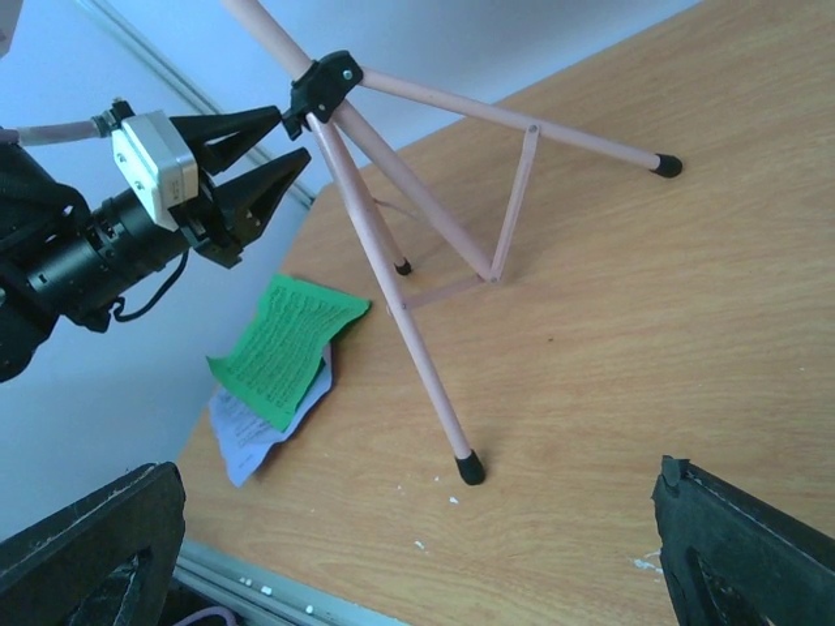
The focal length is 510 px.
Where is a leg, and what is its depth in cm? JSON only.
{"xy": [358, 198], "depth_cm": 37.1}
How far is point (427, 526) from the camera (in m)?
0.428
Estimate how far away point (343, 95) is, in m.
0.364
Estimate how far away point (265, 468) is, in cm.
63.0
